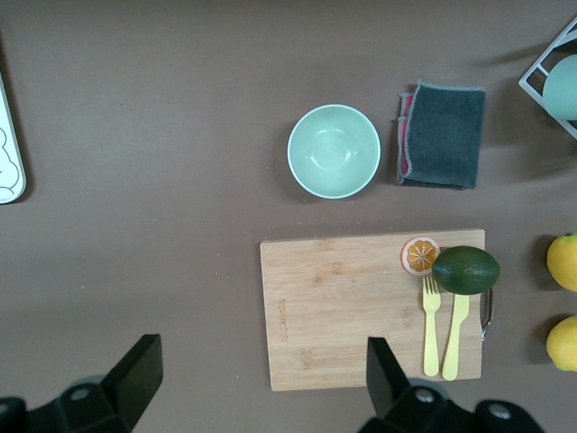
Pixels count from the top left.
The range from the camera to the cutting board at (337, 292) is 51.7 cm.
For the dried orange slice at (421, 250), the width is 4.7 cm.
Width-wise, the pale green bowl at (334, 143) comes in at 11.8 cm.
